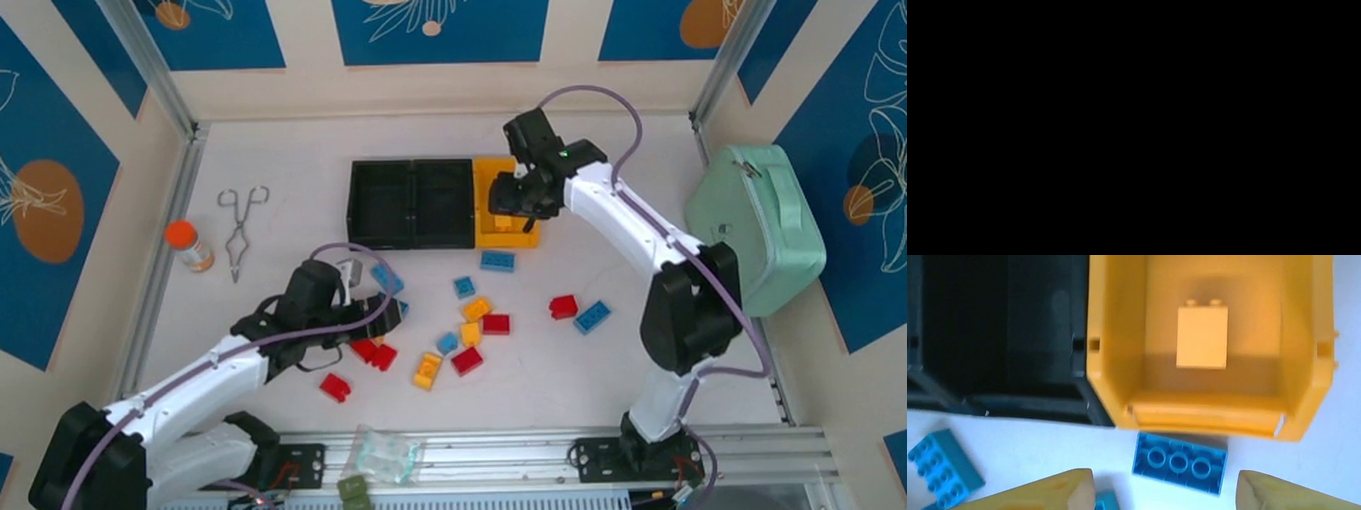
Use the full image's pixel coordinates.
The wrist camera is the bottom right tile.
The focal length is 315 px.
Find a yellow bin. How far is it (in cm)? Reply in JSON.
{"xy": [1115, 300], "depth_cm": 17.9}
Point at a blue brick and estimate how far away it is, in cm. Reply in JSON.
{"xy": [1181, 462], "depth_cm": 22.2}
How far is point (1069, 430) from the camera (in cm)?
26.1
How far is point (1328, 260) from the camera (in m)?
0.145
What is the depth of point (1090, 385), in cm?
17.9
